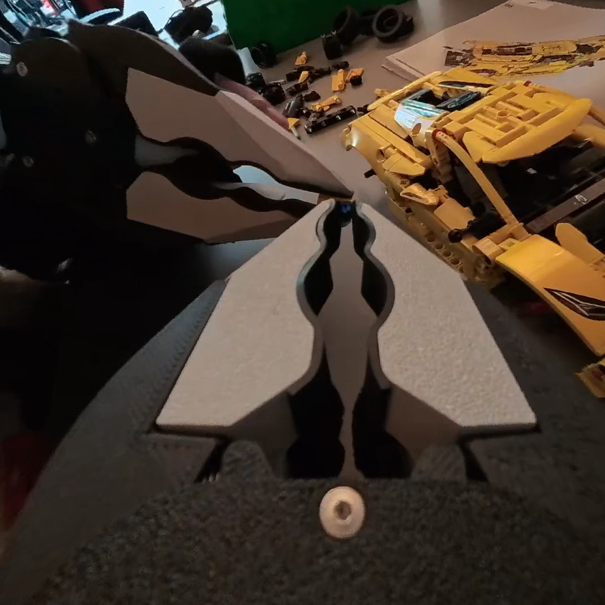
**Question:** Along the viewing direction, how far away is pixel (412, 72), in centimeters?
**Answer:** 36.3 centimeters

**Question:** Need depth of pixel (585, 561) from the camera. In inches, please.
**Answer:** 1.8 inches

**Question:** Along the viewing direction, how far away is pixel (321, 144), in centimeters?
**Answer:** 35.6 centimeters

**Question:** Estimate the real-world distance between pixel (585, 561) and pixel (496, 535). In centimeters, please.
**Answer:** 1.0 centimeters

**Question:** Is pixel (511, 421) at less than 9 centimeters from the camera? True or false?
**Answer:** true

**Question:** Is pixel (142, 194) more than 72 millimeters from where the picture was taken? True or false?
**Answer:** true

